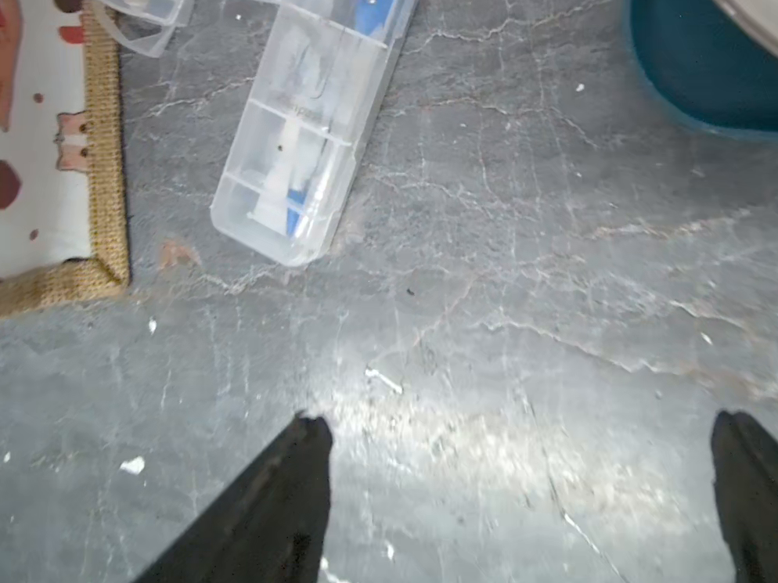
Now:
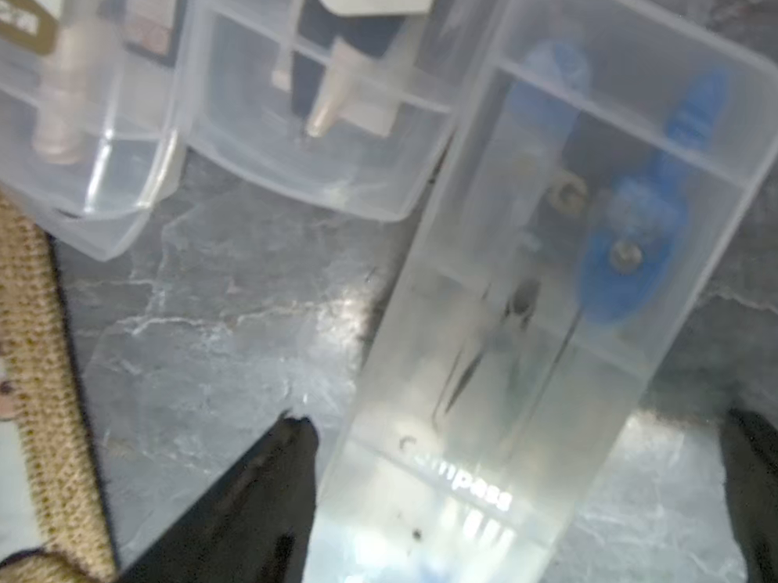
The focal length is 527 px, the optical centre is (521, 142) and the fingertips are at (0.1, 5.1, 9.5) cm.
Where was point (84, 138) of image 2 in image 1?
out of view
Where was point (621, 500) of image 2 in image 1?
[404, 160]
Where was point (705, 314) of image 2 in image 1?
[432, 45]
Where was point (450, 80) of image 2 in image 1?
out of view
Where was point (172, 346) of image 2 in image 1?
[176, 118]
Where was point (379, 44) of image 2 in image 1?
out of view
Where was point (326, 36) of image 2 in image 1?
out of view
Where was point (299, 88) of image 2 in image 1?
out of view
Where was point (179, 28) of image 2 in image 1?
out of view
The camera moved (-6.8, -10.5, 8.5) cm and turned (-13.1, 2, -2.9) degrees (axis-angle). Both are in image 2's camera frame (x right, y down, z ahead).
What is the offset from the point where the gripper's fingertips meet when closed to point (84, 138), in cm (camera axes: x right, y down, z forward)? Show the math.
Match in image 1: out of view, so can't triangulate
Depth ≈ 9.6 cm
Right of the camera = (x - centre x) × depth / focal length = (84 - 521) × 9.6 / 527 = -8.0 cm
Down from the camera = (y - centre y) × depth / focal length = (138 - 142) × 9.6 / 527 = -0.1 cm
Offset = (right, down, depth) - fingertips = (-8.0, -0.1, 9.6) - (0.1, 5.1, 9.5) = (-8.1, -5.2, 0.1) cm
Would closing now pinch that exact spot? no
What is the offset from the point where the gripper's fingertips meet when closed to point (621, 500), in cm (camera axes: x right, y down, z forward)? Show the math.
Match in image 1: (404, 160)
Lens distortion: small
With the camera's turn undone = (404, 160) rotated by (13.1, -2, 2.9) degrees = (384, 31)
Parallax in y = 31 - 500 = -469 px
Pixels from centre = 31 - 142 = -111 px
Depth = (focal length × move down - pixels from centre × move ahead) / parallax = (527 × (-10.5) - (-111) × 8.5) / (-469) = (-5533.5 - (-943.5)) / (-469) = -4590 / (-469) = 9.8 cm
Right of the camera ≈ 1.9 cm
Down from the camera ≈ 6.2 cm
Offset = (right, down, depth) - fingertips = (1.9, 6.2, 9.8) - (0.1, 5.1, 9.5) = (1.8, 1.1, 0.3) cm
Would closing now pinch that exact spot? maybe
